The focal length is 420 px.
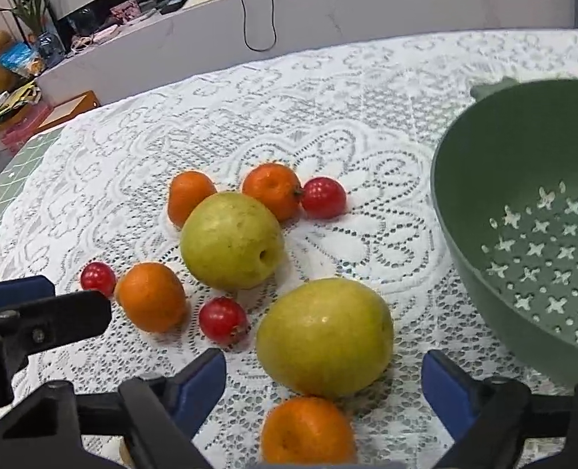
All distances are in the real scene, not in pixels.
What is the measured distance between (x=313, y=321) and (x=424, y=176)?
172mm

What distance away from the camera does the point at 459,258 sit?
6.14 inches

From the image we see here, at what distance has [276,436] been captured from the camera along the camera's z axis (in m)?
0.177

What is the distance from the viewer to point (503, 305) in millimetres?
137

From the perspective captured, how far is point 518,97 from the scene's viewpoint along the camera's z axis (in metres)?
0.222

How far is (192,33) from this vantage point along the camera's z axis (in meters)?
1.554

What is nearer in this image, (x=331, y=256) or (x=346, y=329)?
(x=346, y=329)

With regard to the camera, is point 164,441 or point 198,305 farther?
point 198,305

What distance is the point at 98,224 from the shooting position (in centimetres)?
40.8

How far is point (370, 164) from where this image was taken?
1.112 feet

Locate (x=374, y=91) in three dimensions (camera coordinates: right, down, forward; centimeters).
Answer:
(8.5, -14.8, 41.8)

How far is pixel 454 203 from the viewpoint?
21.1 cm

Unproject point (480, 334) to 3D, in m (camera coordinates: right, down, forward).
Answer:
(0.104, 0.054, 0.214)

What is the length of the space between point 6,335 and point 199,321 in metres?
0.156

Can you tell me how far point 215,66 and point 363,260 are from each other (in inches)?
62.39

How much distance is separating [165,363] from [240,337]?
2.28 inches

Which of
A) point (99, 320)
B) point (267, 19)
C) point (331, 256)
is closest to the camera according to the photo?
point (99, 320)
